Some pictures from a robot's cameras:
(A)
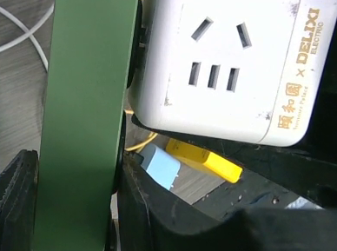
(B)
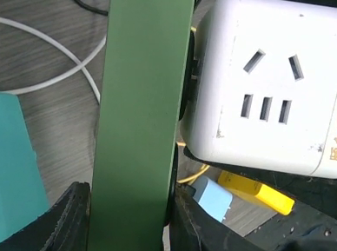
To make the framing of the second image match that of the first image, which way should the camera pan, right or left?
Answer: right
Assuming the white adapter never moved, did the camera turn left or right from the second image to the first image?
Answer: right
